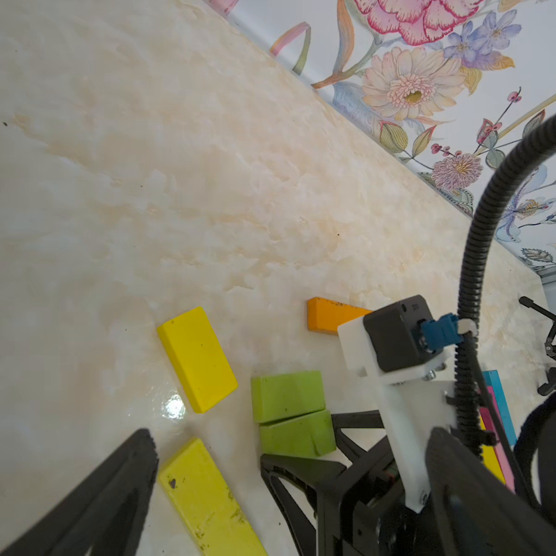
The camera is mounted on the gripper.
[INFO] the yellow block seen at [192, 483] gripper-relative location: 59 millimetres left; 100 millimetres down; 49 millimetres forward
[INFO] claw tip to the green block seen at [285, 394] distance: 147 millimetres
[INFO] left or right the orange block seen at [329, 313]: right
[INFO] axial distance tip to the orange block seen at [329, 313]: 180 millimetres
